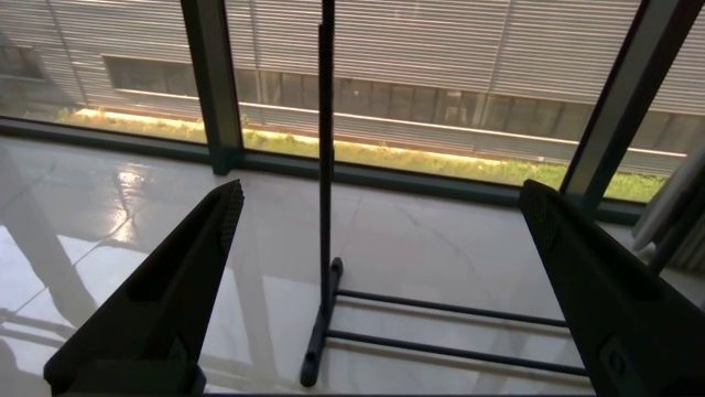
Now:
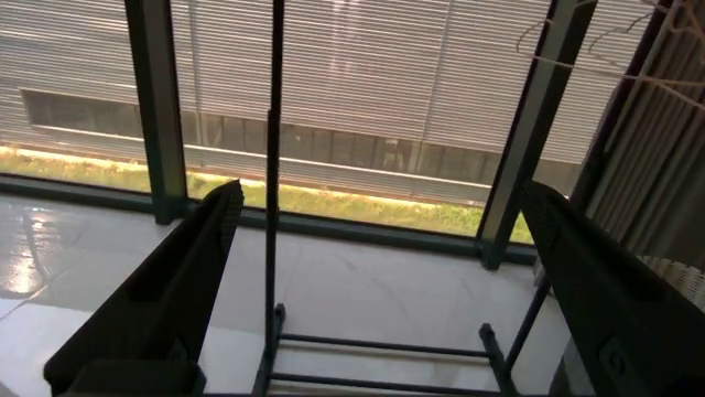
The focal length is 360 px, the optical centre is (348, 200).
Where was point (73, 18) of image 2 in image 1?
out of view
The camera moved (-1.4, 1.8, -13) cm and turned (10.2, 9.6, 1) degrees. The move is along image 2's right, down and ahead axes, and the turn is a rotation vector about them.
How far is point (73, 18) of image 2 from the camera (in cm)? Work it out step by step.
Same point in image 1: out of view, so can't triangulate
Estimated depth ≈ 123.8 cm
